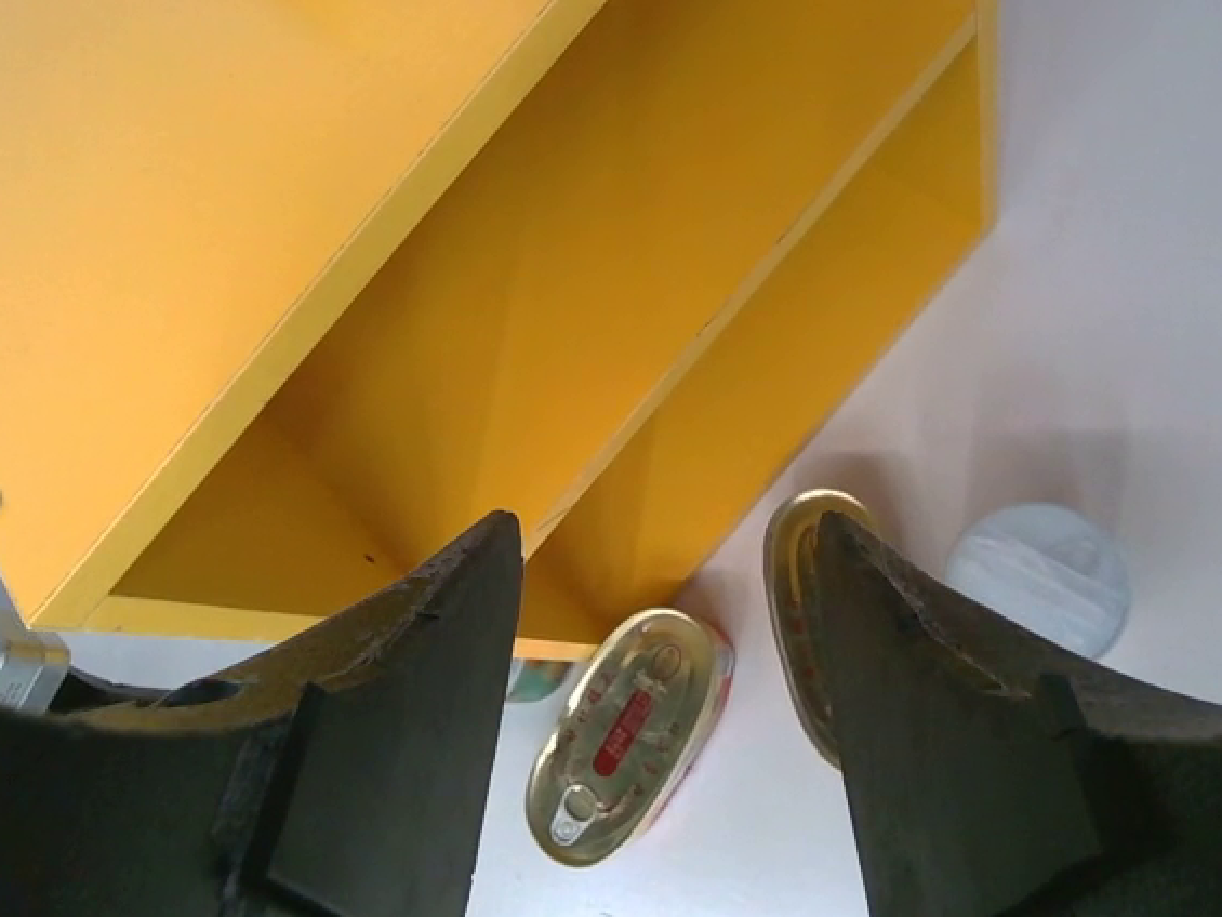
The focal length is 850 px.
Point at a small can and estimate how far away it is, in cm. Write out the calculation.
Location: (647, 703)
Edge pixels: (558, 861), (693, 620)
Apparent size = sqrt((693 - 558)**2 + (861 - 620)**2) = 276 px
True size ~ 14.6 cm
Depth = focal length * true size / apparent size = 850 * 14.6 / 276 = 45.0 cm
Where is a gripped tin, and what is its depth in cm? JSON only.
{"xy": [790, 539], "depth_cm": 45.2}
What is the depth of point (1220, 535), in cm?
41.7
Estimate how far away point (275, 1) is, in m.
0.226
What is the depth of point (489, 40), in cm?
19.4
